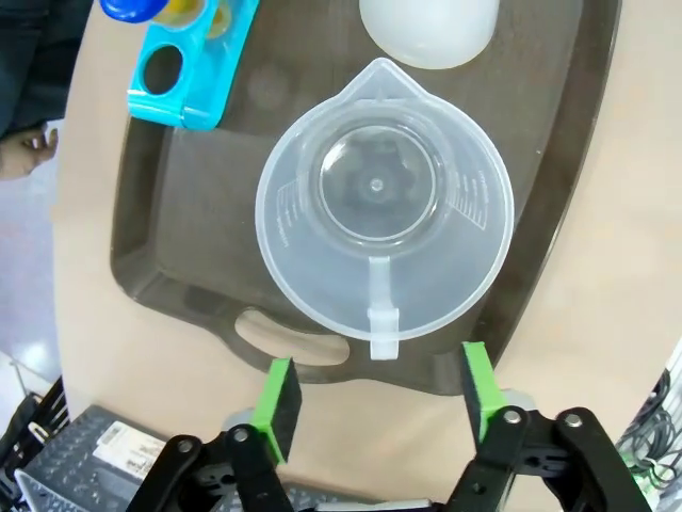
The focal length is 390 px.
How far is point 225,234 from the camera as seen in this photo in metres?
0.263

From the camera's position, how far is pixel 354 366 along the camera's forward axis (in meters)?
0.269

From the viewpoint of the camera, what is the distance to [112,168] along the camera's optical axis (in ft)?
0.832

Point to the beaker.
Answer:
(378, 204)

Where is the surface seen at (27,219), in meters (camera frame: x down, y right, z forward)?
(-0.181, -1.340, 1.240)

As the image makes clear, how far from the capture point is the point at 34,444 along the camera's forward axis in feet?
2.462

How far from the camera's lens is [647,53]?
0.201m

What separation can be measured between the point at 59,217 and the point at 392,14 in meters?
0.305

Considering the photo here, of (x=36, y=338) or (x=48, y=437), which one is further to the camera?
(x=36, y=338)

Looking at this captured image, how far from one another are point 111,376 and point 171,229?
17.7 centimetres

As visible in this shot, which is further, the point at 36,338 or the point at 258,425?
the point at 36,338

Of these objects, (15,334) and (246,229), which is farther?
(15,334)

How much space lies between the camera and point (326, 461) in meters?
0.334

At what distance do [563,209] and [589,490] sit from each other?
0.189m

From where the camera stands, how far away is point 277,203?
0.517 feet

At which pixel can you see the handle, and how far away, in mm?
[383,321], 161 mm

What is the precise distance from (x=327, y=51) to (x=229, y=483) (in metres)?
0.232

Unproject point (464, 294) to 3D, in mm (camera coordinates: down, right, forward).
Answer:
(13, 46, 144)

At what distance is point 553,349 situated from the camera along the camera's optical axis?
284 mm
